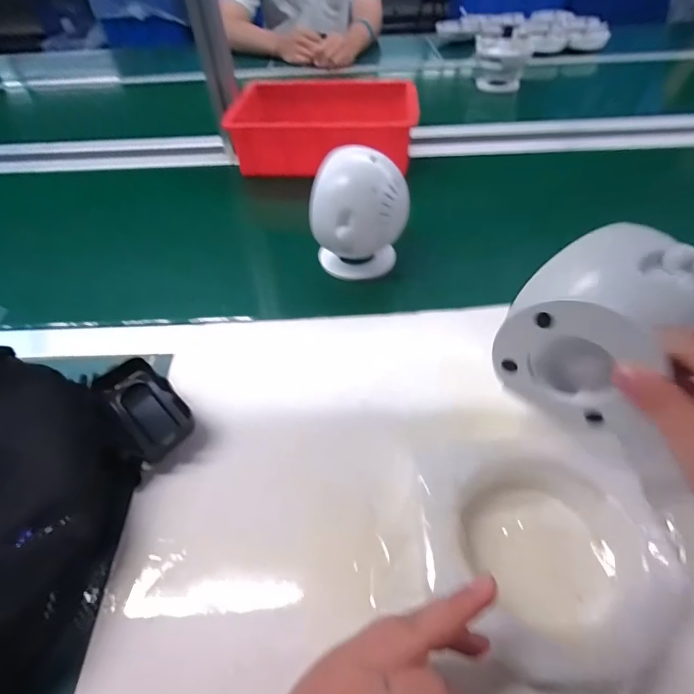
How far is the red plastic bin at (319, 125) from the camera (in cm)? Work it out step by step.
Edges: (221, 123), (418, 123)
Real size ≈ 33.3 cm
Apparent size = 418 − 221 = 197 px
Focal length ≈ 410 px
Depth = focal length × real size / apparent size = 410 × 33.3 / 197 = 69.3 cm
